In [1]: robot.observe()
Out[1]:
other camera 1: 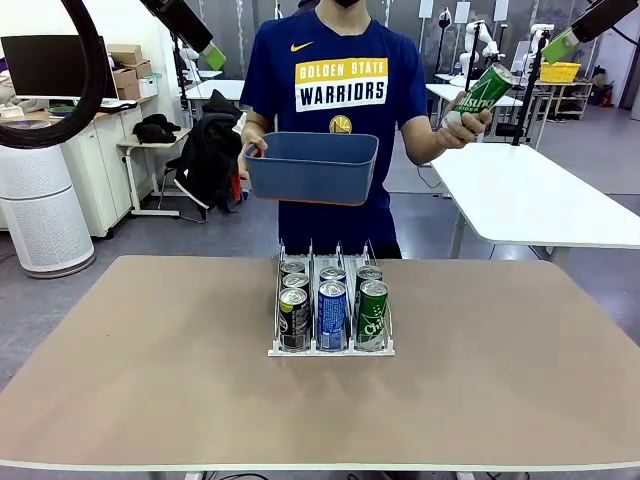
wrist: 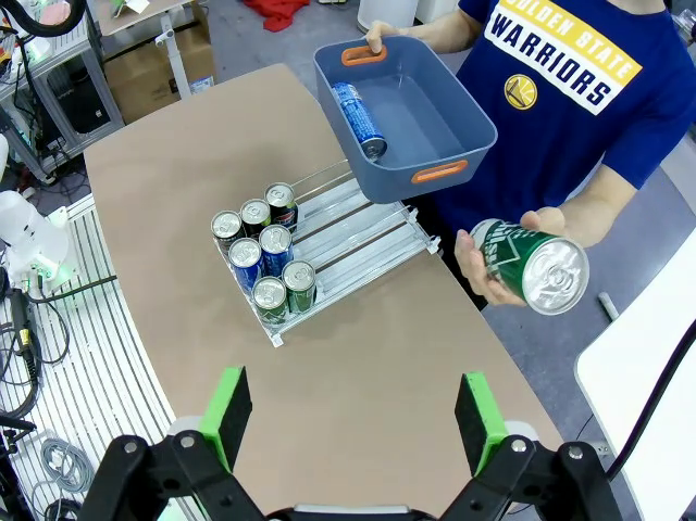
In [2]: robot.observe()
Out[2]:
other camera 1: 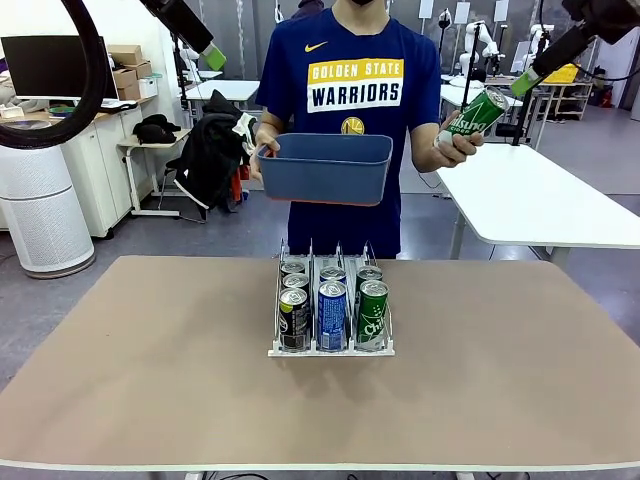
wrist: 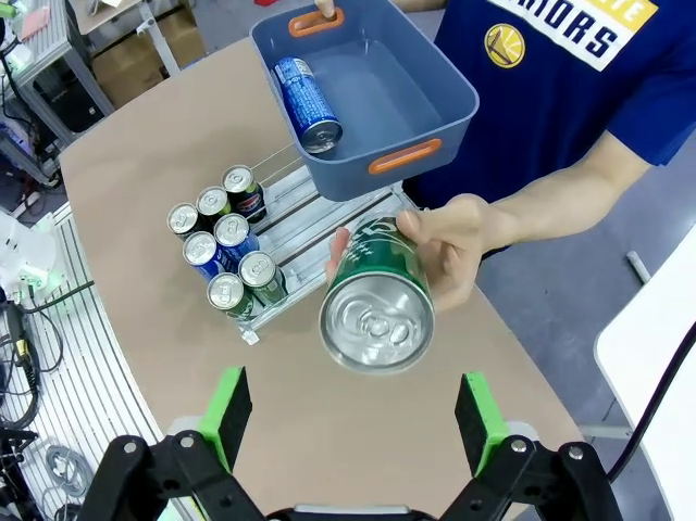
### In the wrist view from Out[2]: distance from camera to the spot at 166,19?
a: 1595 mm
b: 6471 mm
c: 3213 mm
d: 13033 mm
a

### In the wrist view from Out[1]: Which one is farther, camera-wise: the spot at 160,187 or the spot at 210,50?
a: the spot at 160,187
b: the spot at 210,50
b

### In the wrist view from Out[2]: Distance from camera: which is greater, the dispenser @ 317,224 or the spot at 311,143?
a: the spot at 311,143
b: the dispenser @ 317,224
b

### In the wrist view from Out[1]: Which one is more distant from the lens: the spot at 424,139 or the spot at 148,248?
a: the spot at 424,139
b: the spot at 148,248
b

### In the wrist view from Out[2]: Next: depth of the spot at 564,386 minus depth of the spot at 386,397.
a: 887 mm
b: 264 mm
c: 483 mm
a

